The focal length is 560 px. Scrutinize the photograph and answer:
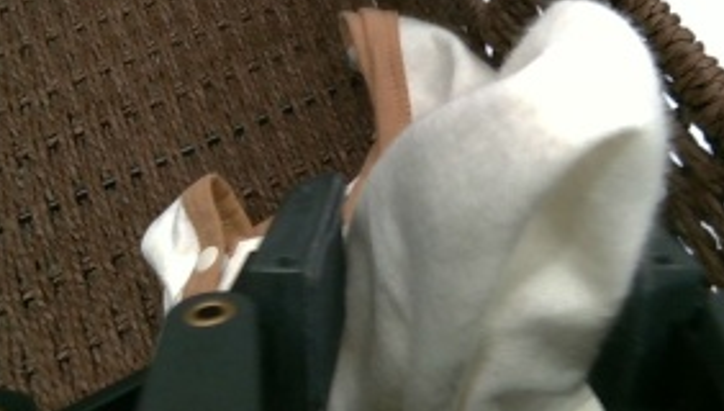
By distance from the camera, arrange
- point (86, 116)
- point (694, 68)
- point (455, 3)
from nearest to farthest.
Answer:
point (694, 68), point (455, 3), point (86, 116)

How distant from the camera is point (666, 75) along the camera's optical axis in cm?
10.2

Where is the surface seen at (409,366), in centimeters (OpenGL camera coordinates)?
(0.7, -2.4, -8.3)

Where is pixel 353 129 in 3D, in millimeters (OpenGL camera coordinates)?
(-3, 30, -223)

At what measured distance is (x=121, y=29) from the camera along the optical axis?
24.2 cm

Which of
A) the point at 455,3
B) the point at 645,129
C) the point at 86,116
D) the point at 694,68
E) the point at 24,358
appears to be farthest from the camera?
the point at 86,116

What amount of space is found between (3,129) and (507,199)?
0.745 feet

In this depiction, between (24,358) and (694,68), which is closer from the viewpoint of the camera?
(694,68)

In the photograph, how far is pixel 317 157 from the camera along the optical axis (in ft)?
0.72

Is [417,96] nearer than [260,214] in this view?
Yes

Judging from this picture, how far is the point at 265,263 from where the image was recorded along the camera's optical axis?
0.08 metres

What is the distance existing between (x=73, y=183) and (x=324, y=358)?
17.5 cm

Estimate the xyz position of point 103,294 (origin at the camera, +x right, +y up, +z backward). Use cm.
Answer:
(-9.1, -3.1, -20.3)

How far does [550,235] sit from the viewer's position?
0.235 feet

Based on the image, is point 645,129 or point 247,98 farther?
point 247,98

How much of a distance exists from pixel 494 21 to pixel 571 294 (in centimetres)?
10.1

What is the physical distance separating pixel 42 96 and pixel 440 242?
0.712 ft

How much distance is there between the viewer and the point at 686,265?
0.07 metres

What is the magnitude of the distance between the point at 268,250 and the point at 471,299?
2.9 centimetres

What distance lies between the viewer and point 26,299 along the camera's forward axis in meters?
0.20

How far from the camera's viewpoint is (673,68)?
3.91 inches

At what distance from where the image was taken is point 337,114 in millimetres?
225

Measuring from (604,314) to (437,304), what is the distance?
0.074 ft
